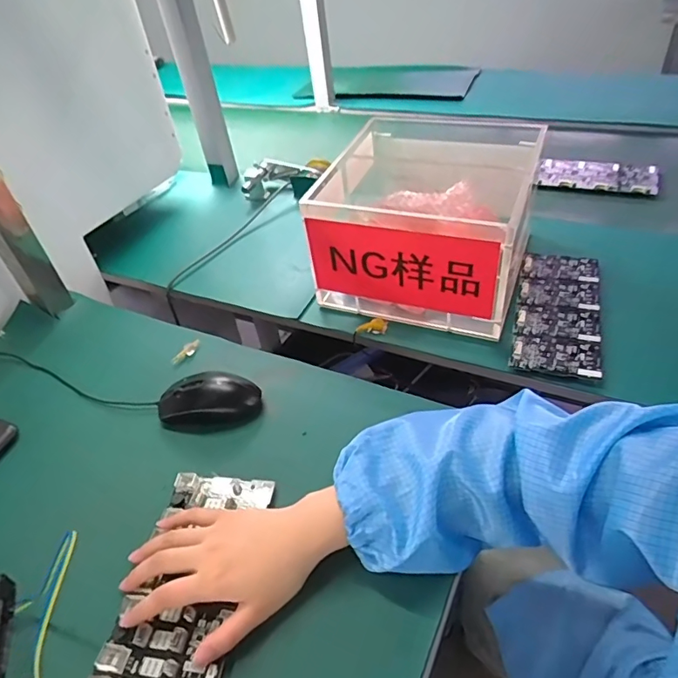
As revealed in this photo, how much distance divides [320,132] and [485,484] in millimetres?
1117

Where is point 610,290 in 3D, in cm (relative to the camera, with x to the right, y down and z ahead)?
(35.5, -6.3, 65.9)

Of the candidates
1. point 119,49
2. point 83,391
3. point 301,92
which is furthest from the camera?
point 301,92

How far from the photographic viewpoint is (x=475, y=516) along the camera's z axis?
1.348 ft

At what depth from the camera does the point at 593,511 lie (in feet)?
1.255

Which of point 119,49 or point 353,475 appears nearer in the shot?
point 353,475

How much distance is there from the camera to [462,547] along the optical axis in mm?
417

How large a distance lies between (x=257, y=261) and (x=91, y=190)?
30.1 centimetres

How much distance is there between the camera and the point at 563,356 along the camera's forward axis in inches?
22.99

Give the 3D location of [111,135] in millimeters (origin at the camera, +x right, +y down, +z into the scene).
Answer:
(-371, -331, 821)

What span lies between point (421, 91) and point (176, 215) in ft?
2.195

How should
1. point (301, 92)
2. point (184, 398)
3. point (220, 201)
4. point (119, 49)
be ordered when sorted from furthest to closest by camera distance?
1. point (301, 92)
2. point (220, 201)
3. point (119, 49)
4. point (184, 398)

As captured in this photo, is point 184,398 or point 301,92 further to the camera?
point 301,92

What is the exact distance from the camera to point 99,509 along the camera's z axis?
19.74 inches

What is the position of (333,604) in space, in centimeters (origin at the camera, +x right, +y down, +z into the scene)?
(-0.4, 20.8, 39.6)

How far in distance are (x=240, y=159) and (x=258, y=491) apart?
111.8 cm

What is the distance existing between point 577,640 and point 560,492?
293 millimetres

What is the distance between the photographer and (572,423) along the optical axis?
40.0 cm

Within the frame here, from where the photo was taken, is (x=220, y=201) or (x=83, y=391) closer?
(x=83, y=391)

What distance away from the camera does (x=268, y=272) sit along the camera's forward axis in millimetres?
799

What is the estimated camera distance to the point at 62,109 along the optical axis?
29.28 inches

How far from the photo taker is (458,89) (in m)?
1.174

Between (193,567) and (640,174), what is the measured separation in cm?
88.4
